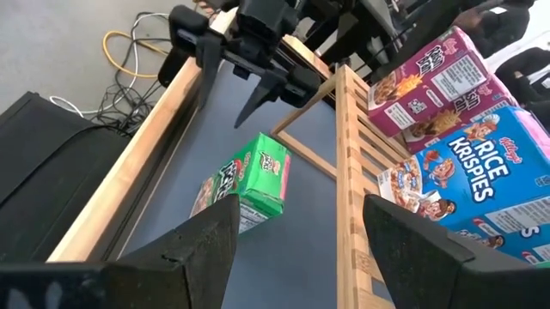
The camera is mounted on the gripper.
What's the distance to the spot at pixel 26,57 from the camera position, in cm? That's 106.7 centimetres.
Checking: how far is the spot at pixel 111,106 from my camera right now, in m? The spot at pixel 111,106 sits about 1.179 metres away.
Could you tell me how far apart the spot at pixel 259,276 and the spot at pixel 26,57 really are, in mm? About 1313 millimetres apart.
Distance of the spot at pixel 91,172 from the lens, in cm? 57.6 centimetres from the camera.
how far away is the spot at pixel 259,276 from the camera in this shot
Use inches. 13.1 inches or so.
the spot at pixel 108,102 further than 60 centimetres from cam yes
